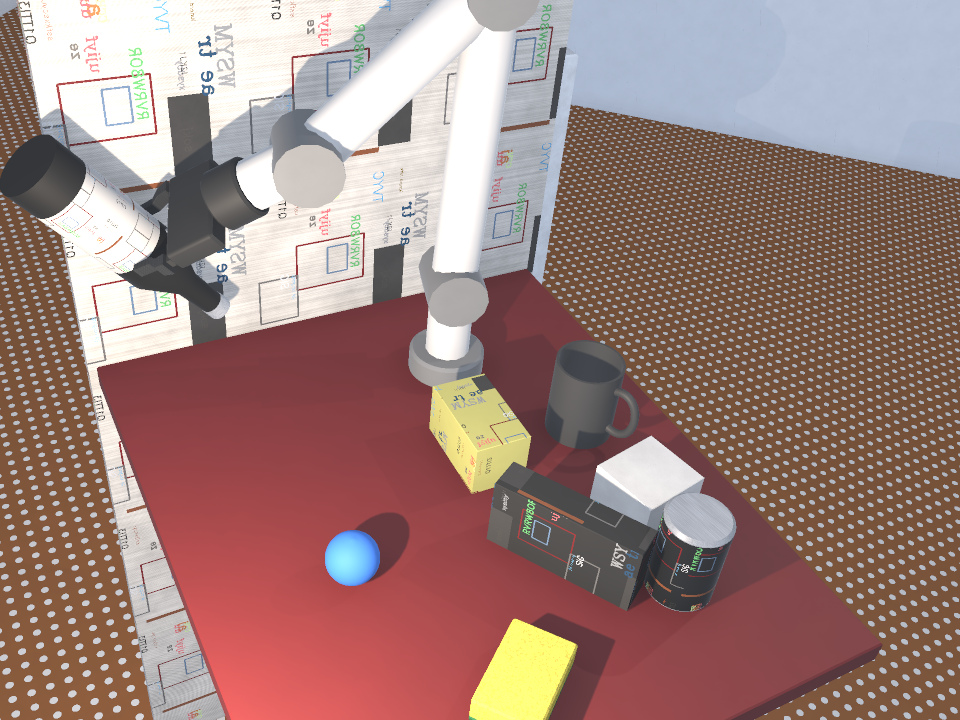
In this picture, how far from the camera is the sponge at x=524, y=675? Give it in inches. 37.9 in.
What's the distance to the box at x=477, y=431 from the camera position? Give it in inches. 45.8 in.
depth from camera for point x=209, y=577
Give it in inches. 41.6 in.
